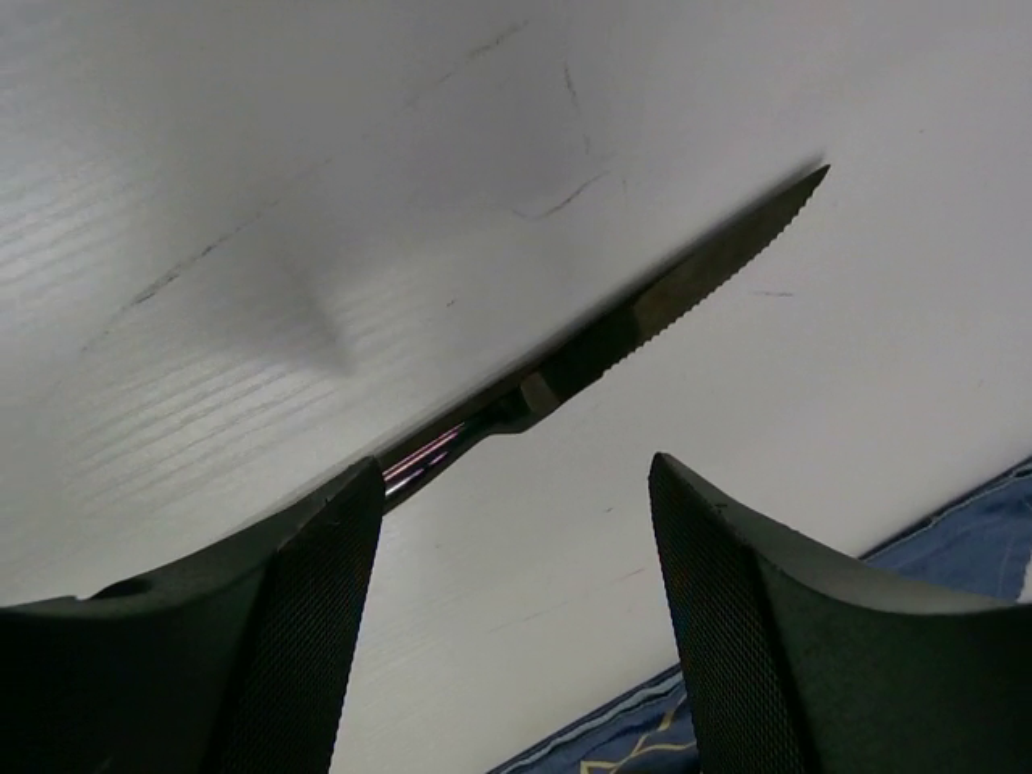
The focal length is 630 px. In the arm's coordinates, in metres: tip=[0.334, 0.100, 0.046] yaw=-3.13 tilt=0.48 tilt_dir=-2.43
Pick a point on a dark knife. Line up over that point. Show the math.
Dark knife: at (553, 374)
Where the gripper would land: (464, 386)
Gap right in the image ≈ 0.026 m
Gap up in the image ≈ 0.000 m
Image right, in the arm's axes = (cos(yaw), sin(yaw)) = (cos(-3.13), sin(-3.13)) = (-1.000, -0.012)
Image up, in the arm's axes = (-sin(yaw), cos(yaw)) = (0.012, -1.000)
Move = gap right × image right + gap up × image up = 0.026 × (-1.000, -0.012) + 0.000 × (0.012, -1.000) = (-0.026, 0.000) m
Target = tip + move = (0.334, 0.100) + (-0.026, 0.000) = (0.308, 0.100) m
Distance to move = √((-0.026)² + 0.000²) = 0.026 m
Lined up before moving (within 0.02 m)? 0.026 ≥ 0.02, so no
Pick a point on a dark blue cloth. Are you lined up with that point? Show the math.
Dark blue cloth: at (973, 547)
Where the gripper would land: (464, 386)
Gap right in the image ≈ 0.301 m
Gap up in the image ≈ -0.183 m
Image right, in the arm's axes = (cos(yaw), sin(yaw)) = (cos(-3.13), sin(-3.13)) = (-1.000, -0.012)
Image up, in the arm's axes = (-sin(yaw), cos(yaw)) = (0.012, -1.000)
Move = gap right × image right + gap up × image up = 0.301 × (-1.000, -0.012) + (-0.183) × (0.012, -1.000) = (-0.303, 0.179) m
Target = tip + move = (0.334, 0.100) + (-0.303, 0.179) = (0.031, 0.279) m
Distance to move = √((-0.303)² + 0.179²) = 0.352 m
Lined up (within 0.02 m)? 0.352 ≥ 0.02, so no
